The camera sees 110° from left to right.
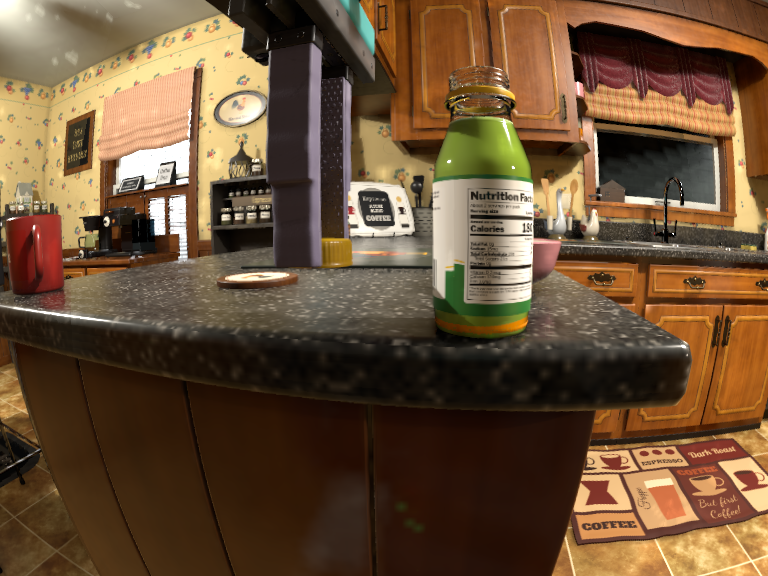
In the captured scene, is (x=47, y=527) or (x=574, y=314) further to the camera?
(x=47, y=527)

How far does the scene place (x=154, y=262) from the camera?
2.127m

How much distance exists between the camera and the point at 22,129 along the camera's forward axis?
2.295m

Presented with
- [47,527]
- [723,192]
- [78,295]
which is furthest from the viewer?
[723,192]

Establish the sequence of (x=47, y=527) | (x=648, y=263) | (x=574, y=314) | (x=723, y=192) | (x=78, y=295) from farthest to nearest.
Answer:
(x=723, y=192) > (x=648, y=263) > (x=47, y=527) > (x=78, y=295) > (x=574, y=314)

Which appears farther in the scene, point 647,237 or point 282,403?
point 647,237

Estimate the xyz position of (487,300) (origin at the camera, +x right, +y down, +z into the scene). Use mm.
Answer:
(52, 6, 197)

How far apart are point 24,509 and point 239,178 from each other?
6.327 feet

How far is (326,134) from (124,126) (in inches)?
117.82

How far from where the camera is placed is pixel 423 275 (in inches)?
18.50

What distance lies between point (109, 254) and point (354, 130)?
1700 mm

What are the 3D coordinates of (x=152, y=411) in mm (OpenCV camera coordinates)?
(-204, 109, 299)

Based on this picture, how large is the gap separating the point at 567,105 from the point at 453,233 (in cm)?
181.9

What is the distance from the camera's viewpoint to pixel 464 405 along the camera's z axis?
0.204m

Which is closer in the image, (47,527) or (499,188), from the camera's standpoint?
(499,188)

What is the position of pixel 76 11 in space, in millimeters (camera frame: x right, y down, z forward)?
(-1960, -1762, 1559)

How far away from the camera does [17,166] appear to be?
2.321 meters

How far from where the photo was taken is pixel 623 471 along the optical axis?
131.9 cm

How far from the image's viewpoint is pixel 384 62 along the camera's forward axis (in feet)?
4.990

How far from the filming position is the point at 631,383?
182 mm

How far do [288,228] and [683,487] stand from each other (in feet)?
5.704

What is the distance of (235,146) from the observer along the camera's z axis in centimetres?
222.3

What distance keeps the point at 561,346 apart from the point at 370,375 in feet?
0.337
